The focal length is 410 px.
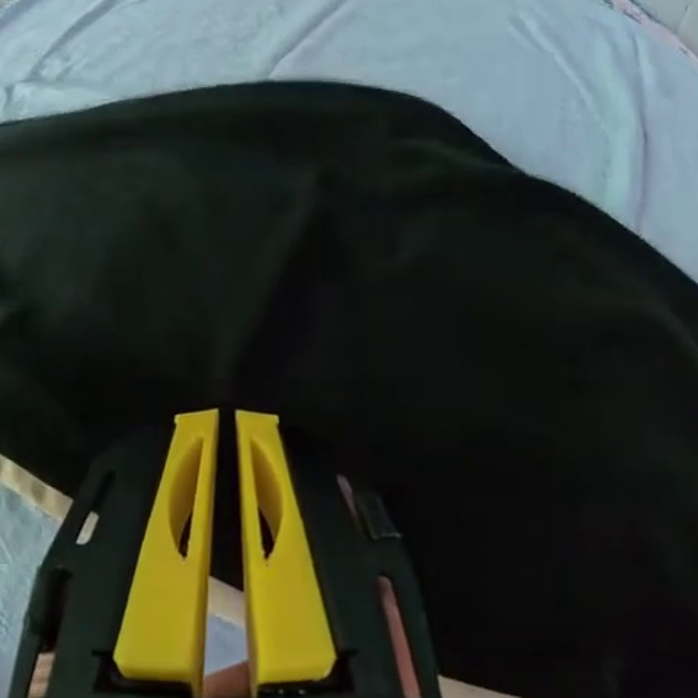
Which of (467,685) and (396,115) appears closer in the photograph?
(467,685)

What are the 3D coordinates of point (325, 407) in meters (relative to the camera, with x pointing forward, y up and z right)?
(0.166, -0.024, -0.009)

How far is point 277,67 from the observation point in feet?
0.850

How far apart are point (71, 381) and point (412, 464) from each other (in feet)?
0.535

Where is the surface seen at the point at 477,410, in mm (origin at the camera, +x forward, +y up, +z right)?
(168, -24, 54)

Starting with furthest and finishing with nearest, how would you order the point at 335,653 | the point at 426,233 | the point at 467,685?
the point at 426,233 > the point at 467,685 > the point at 335,653

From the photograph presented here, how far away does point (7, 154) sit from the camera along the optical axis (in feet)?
0.717

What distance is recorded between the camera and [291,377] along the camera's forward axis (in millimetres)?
170

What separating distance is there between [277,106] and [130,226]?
0.373 feet

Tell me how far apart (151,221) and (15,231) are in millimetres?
104

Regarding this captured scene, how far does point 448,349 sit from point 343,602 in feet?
0.421

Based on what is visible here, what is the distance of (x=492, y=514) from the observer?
15.5cm

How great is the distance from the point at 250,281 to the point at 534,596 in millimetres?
184

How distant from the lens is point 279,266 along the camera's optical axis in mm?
186

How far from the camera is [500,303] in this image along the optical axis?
0.185 meters

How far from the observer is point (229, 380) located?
0.168 metres

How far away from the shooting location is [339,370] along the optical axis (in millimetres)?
171

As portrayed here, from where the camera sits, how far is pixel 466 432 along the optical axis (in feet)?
0.541

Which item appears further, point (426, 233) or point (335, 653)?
point (426, 233)

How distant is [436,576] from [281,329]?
0.398 feet

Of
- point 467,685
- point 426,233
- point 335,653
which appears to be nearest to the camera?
point 335,653

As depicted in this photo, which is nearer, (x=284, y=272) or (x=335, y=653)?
(x=335, y=653)

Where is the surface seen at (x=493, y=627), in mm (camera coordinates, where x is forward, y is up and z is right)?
(140, -106, 67)
